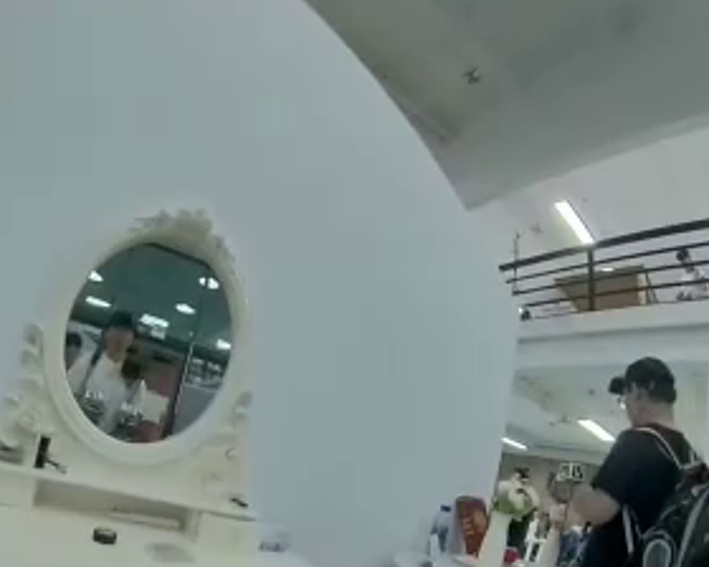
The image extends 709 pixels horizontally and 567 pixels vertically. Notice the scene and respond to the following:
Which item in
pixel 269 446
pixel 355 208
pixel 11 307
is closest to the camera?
pixel 11 307

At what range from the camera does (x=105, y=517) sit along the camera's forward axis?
634 millimetres

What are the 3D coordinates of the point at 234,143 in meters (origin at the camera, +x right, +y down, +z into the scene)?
(-0.360, -0.463, 1.226)

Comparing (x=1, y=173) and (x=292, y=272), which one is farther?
(x=292, y=272)

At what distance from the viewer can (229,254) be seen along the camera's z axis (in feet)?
3.653

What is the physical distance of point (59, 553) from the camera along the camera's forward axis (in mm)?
408

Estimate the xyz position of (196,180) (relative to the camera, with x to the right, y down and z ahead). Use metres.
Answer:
(-0.444, -0.320, 1.102)

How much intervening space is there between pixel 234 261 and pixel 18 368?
65.6 cm

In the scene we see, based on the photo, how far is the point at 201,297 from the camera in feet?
3.535

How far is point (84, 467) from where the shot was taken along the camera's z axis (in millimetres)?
703

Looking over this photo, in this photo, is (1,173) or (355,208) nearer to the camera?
(1,173)

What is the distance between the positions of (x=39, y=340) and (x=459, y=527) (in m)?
1.739

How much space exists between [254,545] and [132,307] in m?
0.725

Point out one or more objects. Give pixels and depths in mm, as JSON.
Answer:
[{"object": "dressing table", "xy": [41, 548], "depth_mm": 396}]

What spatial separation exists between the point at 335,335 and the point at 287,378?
24.5cm

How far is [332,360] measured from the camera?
1.274m

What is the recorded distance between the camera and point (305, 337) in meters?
1.222

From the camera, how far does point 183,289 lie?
1.051 meters
